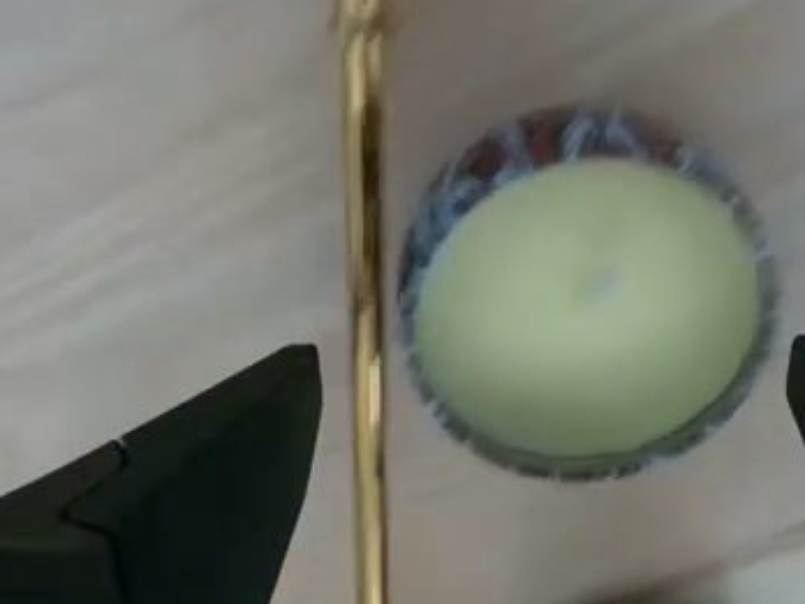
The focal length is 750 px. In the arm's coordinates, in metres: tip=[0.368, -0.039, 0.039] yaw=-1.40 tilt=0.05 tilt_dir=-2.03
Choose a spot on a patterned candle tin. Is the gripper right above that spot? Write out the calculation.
Patterned candle tin: pixel (588, 311)
Going straight down, the gripper lands at: (542, 332)
Offset right in the picture ≈ 0.008 m
Offset up in the picture ≈ 0.003 m
Picture right, in the arm's axes = (cos(yaw), sin(yaw)) = (cos(-1.40), sin(-1.40)) = (0.170, -0.985)
Picture up, in the arm's axes = (-sin(yaw), cos(yaw)) = (0.985, 0.170)
Move = offset right × picture right + offset up × picture up = 0.008 × (0.170, -0.985) + 0.003 × (0.985, 0.170) = (0.004, -0.007) m
New position = tip + move = (0.368, -0.039) + (0.004, -0.007) = (0.372, -0.046) m
Distance to move = √(0.004² + (-0.007)²) = 0.008 m
Lined up (within 0.02 m)? 0.008 < 0.02, so yes
